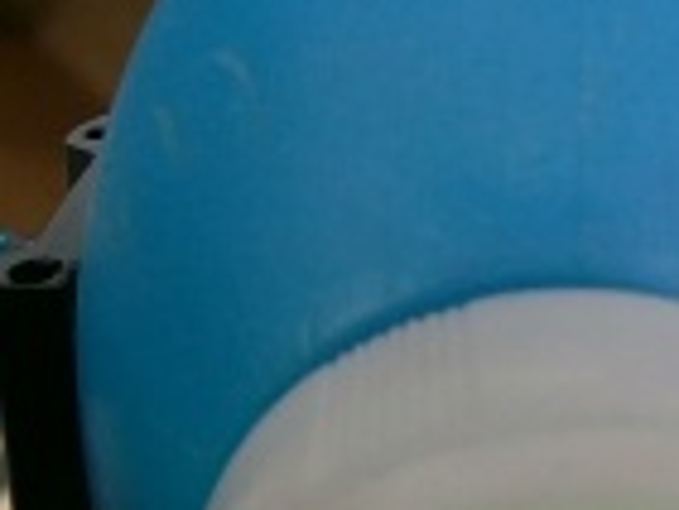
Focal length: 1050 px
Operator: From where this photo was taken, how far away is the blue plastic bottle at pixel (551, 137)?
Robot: 7.7 cm
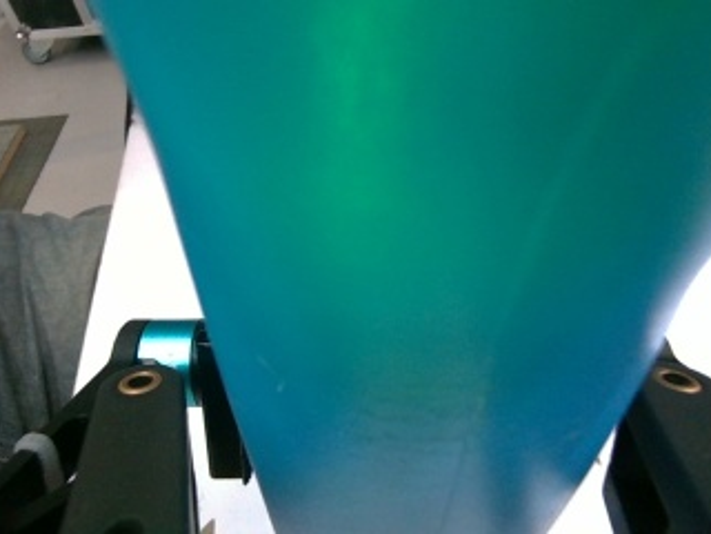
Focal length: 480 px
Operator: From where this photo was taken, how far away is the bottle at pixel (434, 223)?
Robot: 4.1 cm
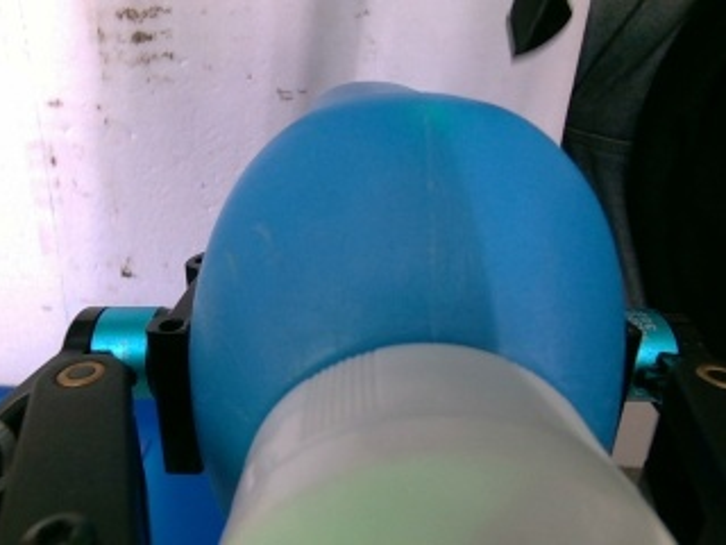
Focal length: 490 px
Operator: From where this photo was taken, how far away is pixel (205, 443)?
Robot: 8.5 cm
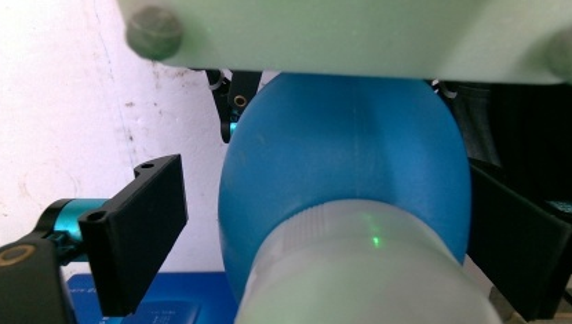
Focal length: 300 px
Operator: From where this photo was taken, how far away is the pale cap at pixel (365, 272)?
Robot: 4.3 cm
